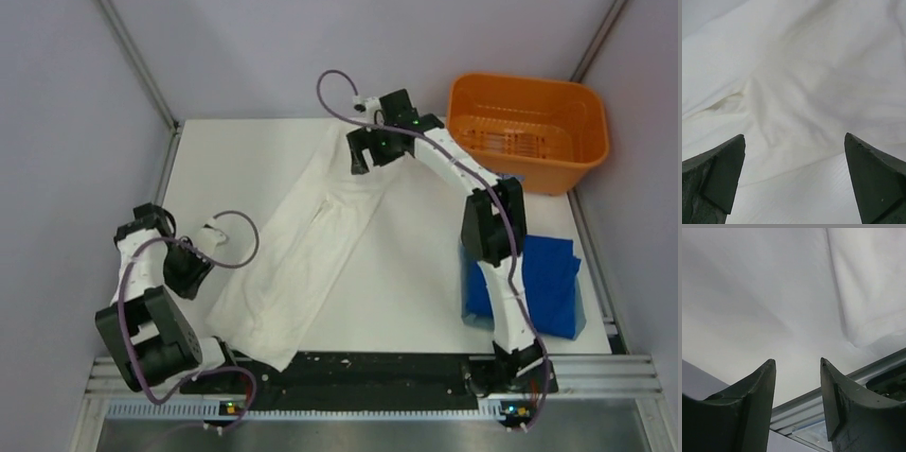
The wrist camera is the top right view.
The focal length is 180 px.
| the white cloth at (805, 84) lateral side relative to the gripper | Right |
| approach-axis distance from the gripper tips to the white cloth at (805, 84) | 10.5 cm |
